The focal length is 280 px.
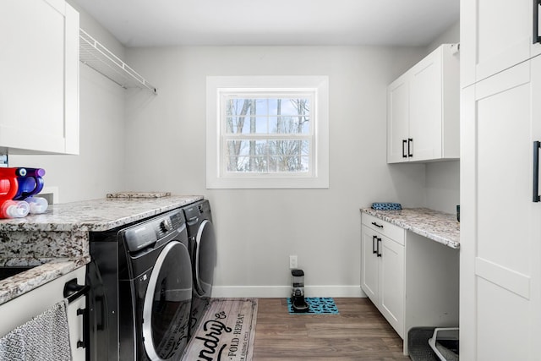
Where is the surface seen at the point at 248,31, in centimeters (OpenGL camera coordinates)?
(-19, 129, -243)

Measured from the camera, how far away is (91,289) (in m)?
1.05

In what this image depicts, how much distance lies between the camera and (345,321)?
2256 millimetres

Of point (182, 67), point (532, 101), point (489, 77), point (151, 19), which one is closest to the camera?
point (532, 101)

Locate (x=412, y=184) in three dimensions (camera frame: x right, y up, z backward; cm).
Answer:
(138, -4, -272)

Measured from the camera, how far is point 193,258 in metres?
1.98

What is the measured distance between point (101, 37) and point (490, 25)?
104 inches

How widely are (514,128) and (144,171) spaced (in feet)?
8.87

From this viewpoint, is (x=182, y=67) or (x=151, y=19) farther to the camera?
(x=182, y=67)

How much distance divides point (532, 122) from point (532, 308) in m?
0.66

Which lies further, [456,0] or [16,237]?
[456,0]

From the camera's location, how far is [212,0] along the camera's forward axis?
6.59 ft

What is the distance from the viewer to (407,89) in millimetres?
2352

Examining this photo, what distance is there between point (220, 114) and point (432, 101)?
1825 millimetres

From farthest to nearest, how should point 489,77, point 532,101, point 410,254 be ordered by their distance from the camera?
point 410,254
point 489,77
point 532,101

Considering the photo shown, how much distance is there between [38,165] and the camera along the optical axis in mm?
1706

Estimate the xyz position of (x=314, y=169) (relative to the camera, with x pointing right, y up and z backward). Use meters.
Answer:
(0.44, 0.11, -2.81)

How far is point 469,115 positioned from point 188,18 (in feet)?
6.82

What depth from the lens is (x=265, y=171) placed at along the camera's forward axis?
284 cm

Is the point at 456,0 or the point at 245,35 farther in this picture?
the point at 245,35

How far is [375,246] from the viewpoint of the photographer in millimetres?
2363

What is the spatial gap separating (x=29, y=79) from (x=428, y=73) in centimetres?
234

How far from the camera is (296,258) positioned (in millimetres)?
2709
